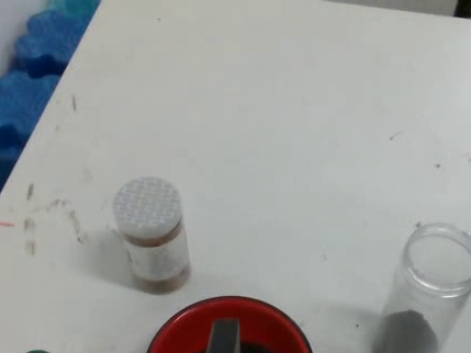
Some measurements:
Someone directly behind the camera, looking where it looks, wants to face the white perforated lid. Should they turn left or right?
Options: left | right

left

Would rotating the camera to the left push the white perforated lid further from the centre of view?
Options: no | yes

no

